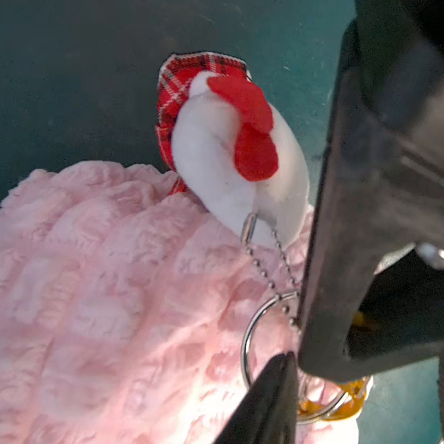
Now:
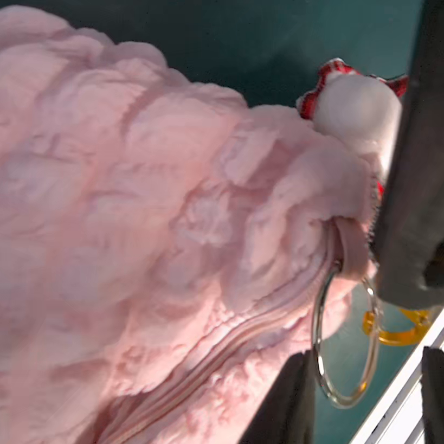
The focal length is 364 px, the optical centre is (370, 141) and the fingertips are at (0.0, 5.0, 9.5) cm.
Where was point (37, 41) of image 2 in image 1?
[99, 191]
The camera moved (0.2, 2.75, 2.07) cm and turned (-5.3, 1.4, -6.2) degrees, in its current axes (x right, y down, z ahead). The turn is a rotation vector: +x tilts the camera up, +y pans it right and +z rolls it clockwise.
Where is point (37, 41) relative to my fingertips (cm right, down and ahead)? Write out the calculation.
In image 1: (99, 191)
Lens distortion: small, but non-square pixels can throw off triangulation
Depth by eye ~ 12.1 cm
Right of the camera = (x - centre x) * depth / focal length = (37 - 370) * 12.1 / 364 = -11.1 cm
Down from the camera = (y - centre y) * depth / focal length = (41 - 141) * 12.1 / 364 = -3.3 cm
From the fingertips = (right, down, depth) - fingertips = (-11.1, -3.3, 12.1) - (0.0, 5.0, 9.5) = (-11.1, -8.3, 2.6) cm
Between the fingers? no
